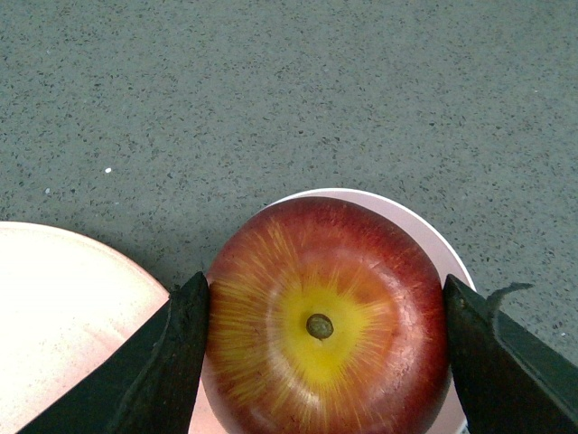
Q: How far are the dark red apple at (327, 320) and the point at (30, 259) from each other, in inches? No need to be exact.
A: 6 in
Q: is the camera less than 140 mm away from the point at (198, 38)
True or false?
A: False
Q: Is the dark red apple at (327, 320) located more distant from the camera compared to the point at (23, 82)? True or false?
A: False
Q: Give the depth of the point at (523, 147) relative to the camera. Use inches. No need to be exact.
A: 10 in
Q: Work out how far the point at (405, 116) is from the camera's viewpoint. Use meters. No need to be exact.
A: 0.25 m
